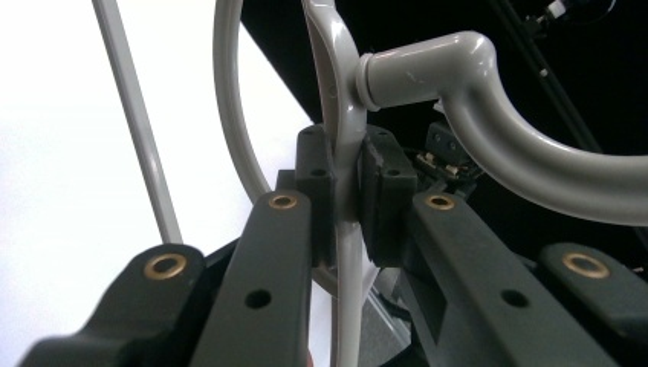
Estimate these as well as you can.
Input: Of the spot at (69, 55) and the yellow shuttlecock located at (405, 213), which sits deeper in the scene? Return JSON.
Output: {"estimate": null}
Input: Say whether the spot at (488, 146) is located less than 10 cm from the camera that shot this. Return JSON.
Output: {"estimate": true}
Input: The thick rounded elbow located at (427, 72) — depth (cm)? Return JSON.
Output: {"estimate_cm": 8.8}
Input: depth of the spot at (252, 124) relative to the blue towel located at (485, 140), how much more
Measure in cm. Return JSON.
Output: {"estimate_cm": null}
